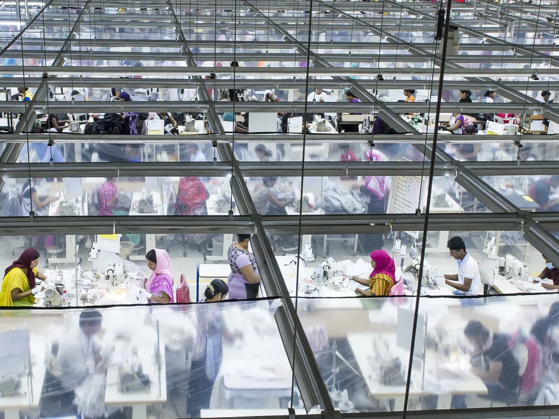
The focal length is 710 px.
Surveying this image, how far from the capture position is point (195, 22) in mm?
12883

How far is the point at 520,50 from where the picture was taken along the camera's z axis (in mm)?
10588

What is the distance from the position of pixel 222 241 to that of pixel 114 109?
6.12 feet

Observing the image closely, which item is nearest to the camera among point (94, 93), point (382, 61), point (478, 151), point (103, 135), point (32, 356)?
point (32, 356)

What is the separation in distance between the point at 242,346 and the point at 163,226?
1.68m

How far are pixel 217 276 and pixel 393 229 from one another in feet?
7.38

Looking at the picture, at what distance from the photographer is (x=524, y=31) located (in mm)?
15150

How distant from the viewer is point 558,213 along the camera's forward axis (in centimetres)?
495

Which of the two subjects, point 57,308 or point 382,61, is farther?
point 382,61

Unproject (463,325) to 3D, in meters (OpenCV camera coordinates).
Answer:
(0.81, 0.51, 3.21)

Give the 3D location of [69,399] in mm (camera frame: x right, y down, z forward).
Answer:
(-817, 736, 2722)

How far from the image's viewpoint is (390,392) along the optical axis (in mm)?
2896

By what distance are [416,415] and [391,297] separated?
0.88 m

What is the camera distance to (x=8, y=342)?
2904 mm

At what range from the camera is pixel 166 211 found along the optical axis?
21.0 ft

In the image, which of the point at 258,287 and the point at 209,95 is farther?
the point at 209,95

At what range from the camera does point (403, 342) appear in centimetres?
318

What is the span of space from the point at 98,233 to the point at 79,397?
6.23 feet

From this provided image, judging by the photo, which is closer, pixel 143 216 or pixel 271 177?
pixel 143 216

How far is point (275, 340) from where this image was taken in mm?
3095

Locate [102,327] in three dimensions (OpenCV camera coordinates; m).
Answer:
(-0.76, 0.51, 3.01)

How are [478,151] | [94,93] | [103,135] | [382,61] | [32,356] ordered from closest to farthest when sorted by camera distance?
[32,356] → [103,135] → [478,151] → [382,61] → [94,93]

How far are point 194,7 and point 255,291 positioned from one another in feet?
36.6
